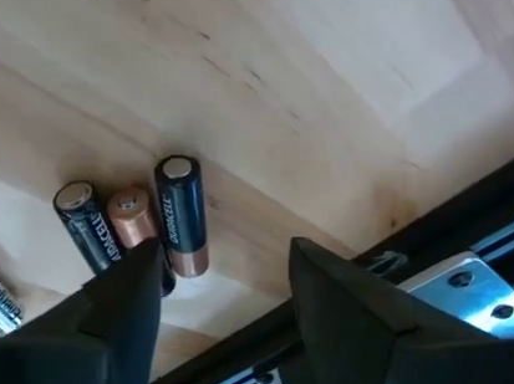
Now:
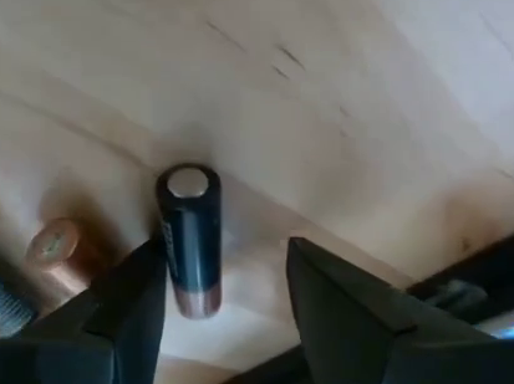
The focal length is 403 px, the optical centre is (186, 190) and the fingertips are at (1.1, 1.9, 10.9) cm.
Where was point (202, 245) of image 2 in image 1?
[190, 216]
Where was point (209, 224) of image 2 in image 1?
[195, 199]
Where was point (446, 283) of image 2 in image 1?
[381, 254]
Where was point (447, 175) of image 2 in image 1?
[371, 165]
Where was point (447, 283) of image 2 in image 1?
[382, 254]
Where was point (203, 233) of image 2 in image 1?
[190, 206]
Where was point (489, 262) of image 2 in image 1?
[410, 235]
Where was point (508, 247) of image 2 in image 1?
[423, 223]
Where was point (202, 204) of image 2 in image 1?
[188, 183]
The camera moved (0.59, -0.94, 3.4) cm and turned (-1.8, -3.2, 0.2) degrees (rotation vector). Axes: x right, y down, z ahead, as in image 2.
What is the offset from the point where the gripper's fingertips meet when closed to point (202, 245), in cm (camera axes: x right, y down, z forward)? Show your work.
Same point in image 1: (190, 216)
Lens distortion: small
With the camera's turn undone = (190, 216) rotated by (1.8, 3.2, -0.2) degrees = (213, 203)
Parallax in y = 203 - 245 = -42 px
Pixels from centre = 203 - 190 = 13 px
Depth = (focal length · move down - pixels from centre · move ahead) / parallax = (403 · (-0.94) - 13 · 3.4) / (-42) = (-378.82 - 44.2) / (-42) = -423.02 / (-42) = 10.1 cm
Right of the camera = (x - centre x) · depth / focal length = (202 - 186) · 10.1 / 403 = 0.4 cm
Down from the camera = (y - centre y) · depth / focal length = (245 - 190) · 10.1 / 403 = 1.4 cm
From the fingertips = (right, down, depth) - fingertips = (0.4, 1.4, 10.1) - (1.1, 1.9, 10.9) = (-0.7, -0.5, -0.8) cm
Between the fingers? yes
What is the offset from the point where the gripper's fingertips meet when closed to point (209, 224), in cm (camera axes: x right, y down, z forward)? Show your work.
Same point in image 1: (195, 199)
Lens distortion: small
With the camera's turn undone = (195, 199) rotated by (1.8, 3.2, -0.2) degrees = (218, 186)
Parallax in y = 186 - 224 = -38 px
Pixels from centre = 186 - 190 = -4 px
Depth = (focal length · move down - pixels from centre · move ahead) / parallax = (403 · (-0.94) - (-4) · 3.4) / (-38) = (-378.82 - (-13.6)) / (-38) = -365.22 / (-38) = 9.6 cm
Right of the camera = (x - centre x) · depth / focal length = (209 - 186) · 9.6 / 403 = 0.5 cm
Down from the camera = (y - centre y) · depth / focal length = (224 - 190) · 9.6 / 403 = 0.8 cm
From the fingertips = (right, down, depth) - fingertips = (0.5, 0.8, 9.6) - (1.1, 1.9, 10.9) = (-0.6, -1.1, -1.3) cm
Between the fingers? maybe
